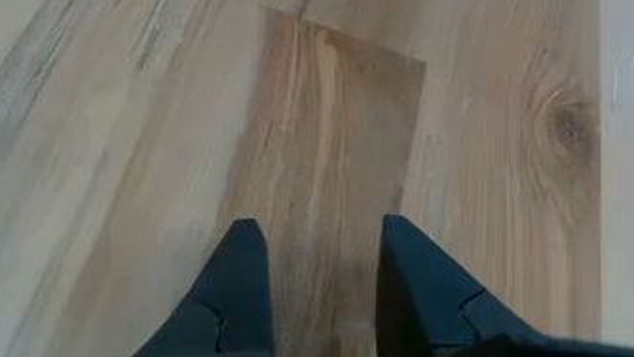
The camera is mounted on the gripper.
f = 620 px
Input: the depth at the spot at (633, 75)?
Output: 16.7 cm
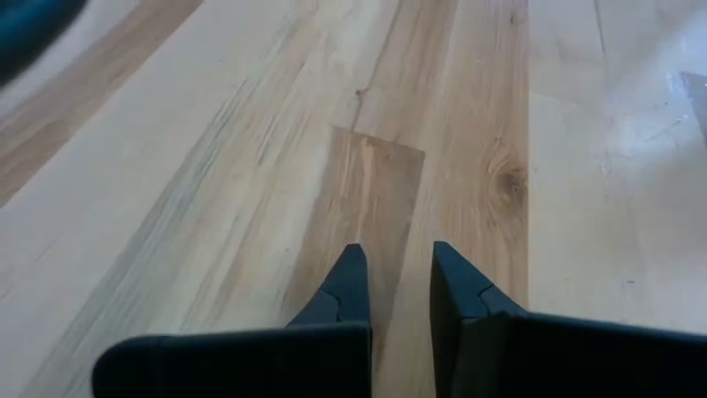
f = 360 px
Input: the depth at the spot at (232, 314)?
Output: 10.8 cm
